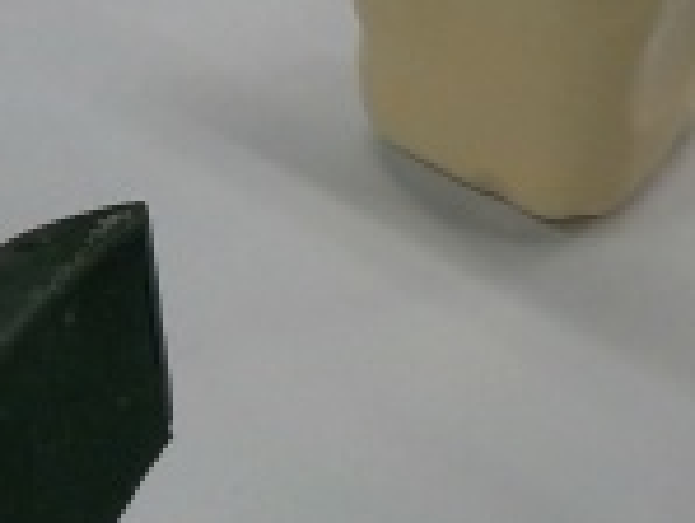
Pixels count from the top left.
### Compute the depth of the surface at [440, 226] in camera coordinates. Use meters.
0.267

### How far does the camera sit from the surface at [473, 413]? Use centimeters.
22.8

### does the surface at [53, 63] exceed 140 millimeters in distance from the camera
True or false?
True.

